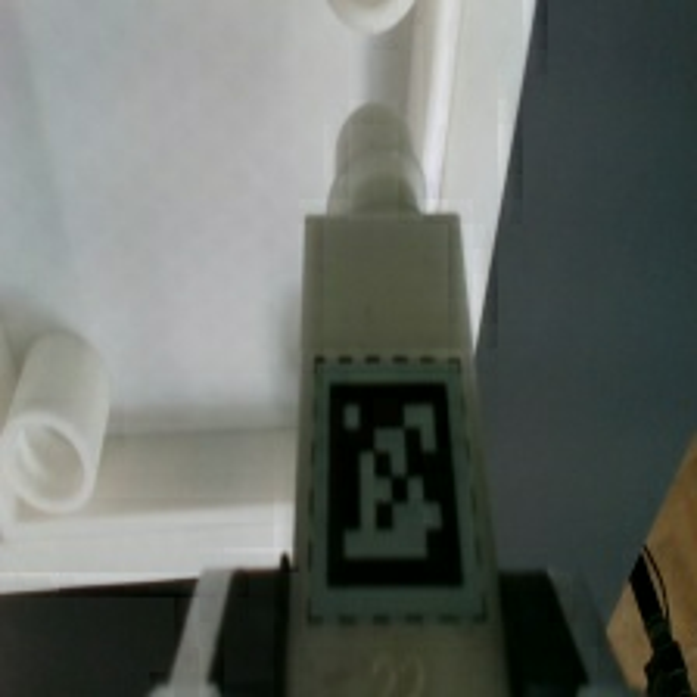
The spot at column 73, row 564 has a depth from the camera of 206 millimeters.
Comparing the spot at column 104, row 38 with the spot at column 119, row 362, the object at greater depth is the spot at column 119, row 362.
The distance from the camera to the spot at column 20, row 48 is 153 millimeters.
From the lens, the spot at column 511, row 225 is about 201 millimeters away.
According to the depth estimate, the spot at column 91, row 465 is 187 millimeters from the camera.
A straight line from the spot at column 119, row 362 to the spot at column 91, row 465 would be 27 millimeters long.
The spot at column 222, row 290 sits 197 millimeters from the camera.
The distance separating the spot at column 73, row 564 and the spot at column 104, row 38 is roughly 124 millimeters.
